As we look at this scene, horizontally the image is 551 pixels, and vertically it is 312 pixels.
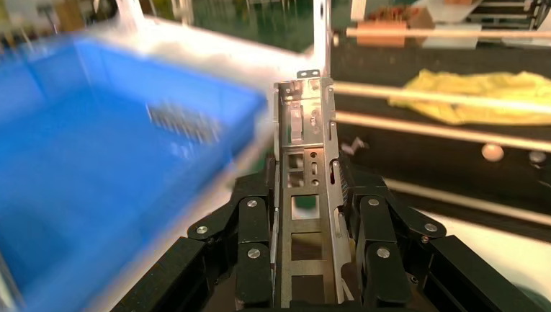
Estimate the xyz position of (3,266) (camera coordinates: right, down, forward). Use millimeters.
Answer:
(-235, 95, 276)

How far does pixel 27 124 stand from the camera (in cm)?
43.2

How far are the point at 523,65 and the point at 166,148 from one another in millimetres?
1409

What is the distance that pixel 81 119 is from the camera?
0.444m

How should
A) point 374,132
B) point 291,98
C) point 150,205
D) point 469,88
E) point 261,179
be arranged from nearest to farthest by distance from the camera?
1. point 261,179
2. point 291,98
3. point 150,205
4. point 469,88
5. point 374,132

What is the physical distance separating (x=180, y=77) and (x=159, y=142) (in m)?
0.096

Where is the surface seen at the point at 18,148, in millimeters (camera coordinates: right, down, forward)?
(-314, -9, 393)

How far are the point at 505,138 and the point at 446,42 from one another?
0.898m

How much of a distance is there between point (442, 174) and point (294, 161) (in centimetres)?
127.0

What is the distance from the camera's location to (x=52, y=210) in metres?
0.324

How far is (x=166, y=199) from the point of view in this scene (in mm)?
271

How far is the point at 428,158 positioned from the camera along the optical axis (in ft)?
4.367

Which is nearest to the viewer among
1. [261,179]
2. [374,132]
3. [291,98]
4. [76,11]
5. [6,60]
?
[261,179]

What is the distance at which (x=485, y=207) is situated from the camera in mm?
1087

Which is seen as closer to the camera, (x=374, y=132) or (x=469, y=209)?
(x=469, y=209)

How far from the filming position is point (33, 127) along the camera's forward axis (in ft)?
1.394

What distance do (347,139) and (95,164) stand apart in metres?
1.255

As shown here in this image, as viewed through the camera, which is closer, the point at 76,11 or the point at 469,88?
the point at 469,88

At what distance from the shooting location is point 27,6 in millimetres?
3535

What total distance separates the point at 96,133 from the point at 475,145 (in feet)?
4.925

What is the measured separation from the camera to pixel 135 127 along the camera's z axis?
433mm

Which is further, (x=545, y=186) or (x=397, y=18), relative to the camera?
(x=397, y=18)

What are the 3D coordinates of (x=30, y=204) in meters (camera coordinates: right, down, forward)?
(-0.251, 0.051, 0.328)
